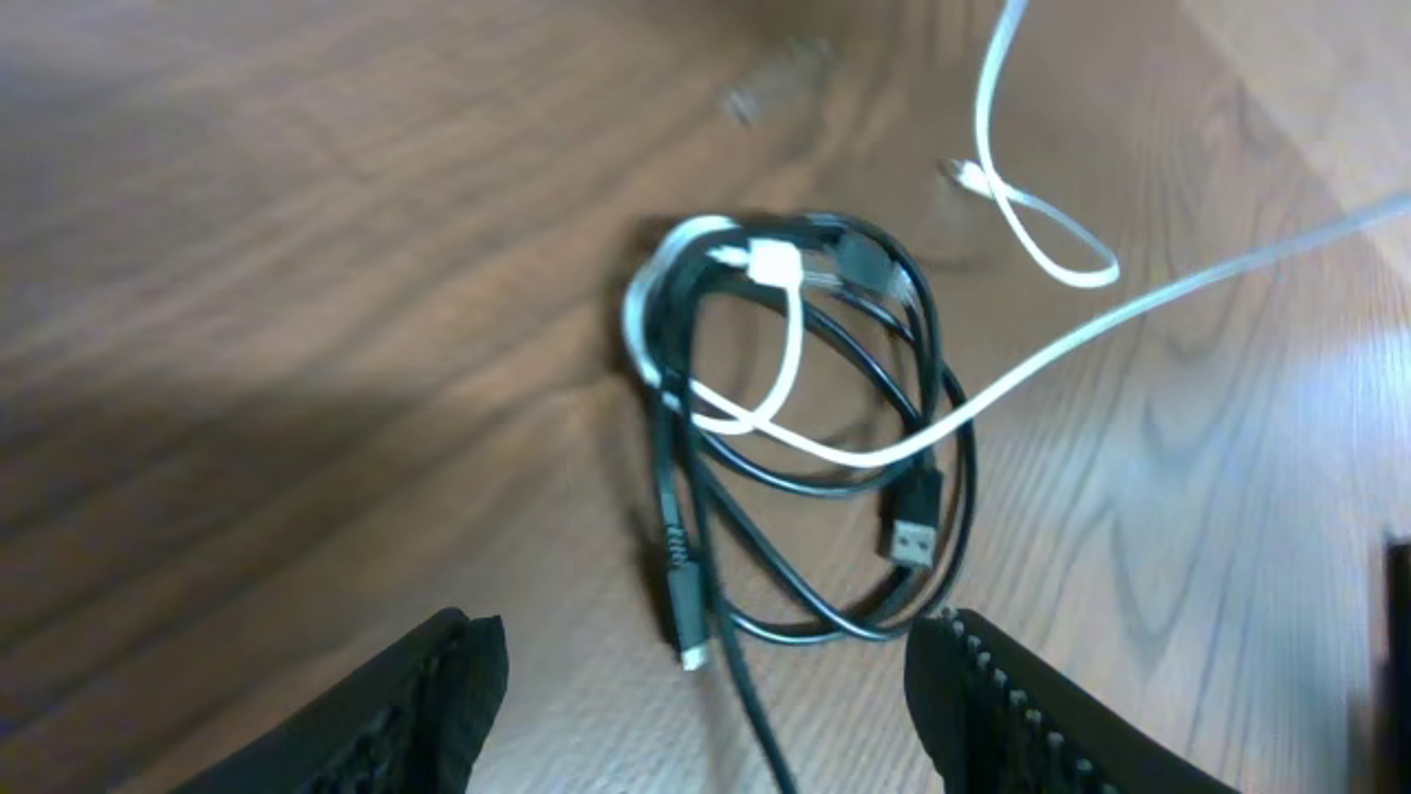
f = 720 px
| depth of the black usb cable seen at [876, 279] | 9.2 inches |
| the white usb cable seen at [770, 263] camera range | 8.2 inches |
